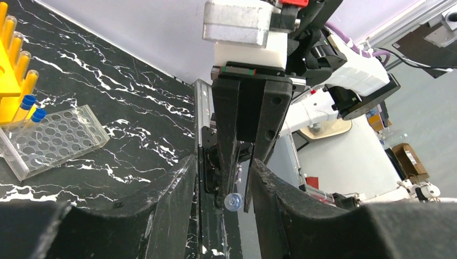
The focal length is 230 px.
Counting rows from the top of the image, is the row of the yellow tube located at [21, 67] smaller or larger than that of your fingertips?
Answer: Smaller
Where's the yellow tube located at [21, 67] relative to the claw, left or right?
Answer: Left
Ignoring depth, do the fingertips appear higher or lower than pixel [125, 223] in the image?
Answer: Higher
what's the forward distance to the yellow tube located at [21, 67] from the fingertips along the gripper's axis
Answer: Roughly 0.201 m
